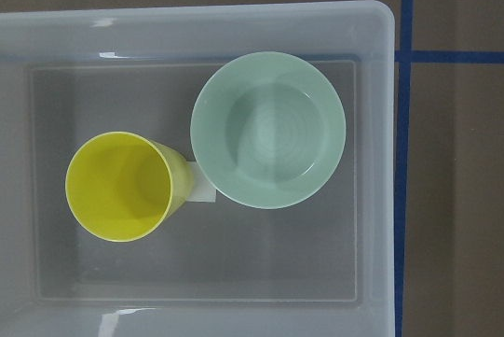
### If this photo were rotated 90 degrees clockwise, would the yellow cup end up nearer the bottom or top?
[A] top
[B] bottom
A

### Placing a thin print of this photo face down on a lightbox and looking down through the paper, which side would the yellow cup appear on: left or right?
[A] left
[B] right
B

